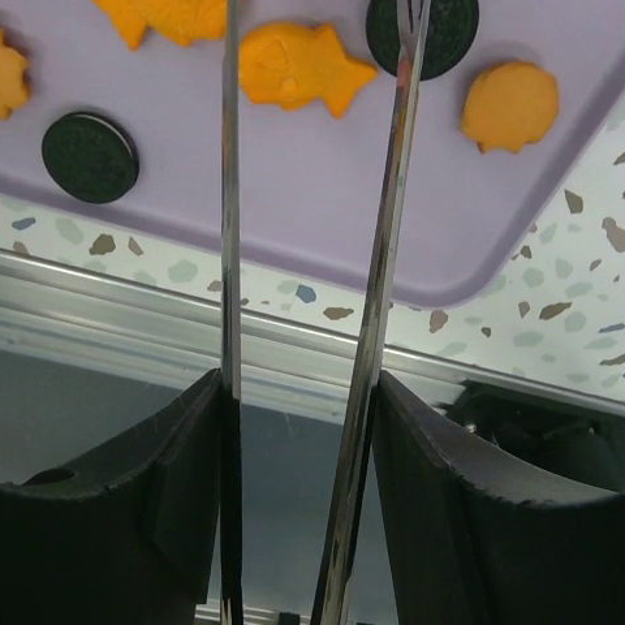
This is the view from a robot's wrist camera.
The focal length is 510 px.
Which side of the black cookie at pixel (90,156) is its far side from the gripper, right or left, as the camera sees it? left
On which side should I place a label so it stays clear of the black cookie, left or right? right
